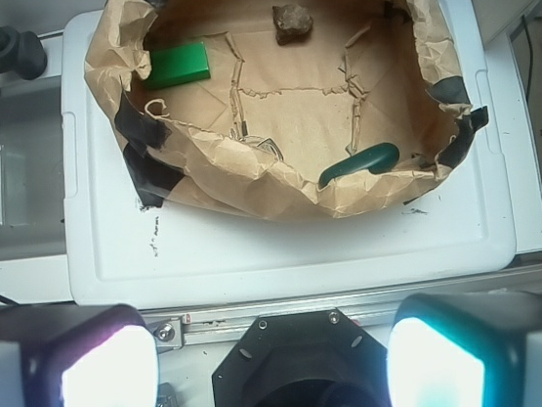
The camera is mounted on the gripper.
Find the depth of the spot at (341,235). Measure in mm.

294 mm.

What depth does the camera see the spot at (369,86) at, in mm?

306 mm.

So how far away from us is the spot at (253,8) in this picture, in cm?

31.0 cm.

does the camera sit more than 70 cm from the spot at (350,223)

No.

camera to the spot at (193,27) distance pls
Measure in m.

0.309 m.

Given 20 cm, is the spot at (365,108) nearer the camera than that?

No.

